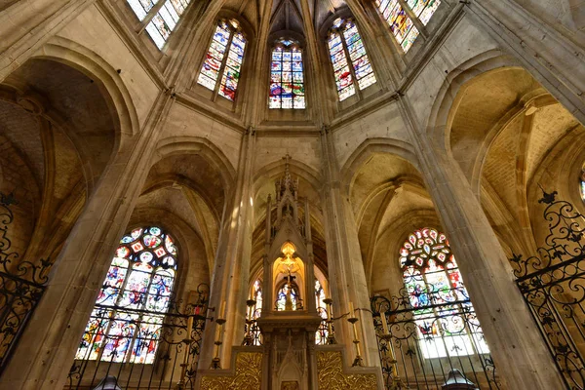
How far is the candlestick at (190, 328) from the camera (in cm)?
491.0
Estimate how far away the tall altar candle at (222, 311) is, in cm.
600.2
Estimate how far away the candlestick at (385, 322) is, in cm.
506.2
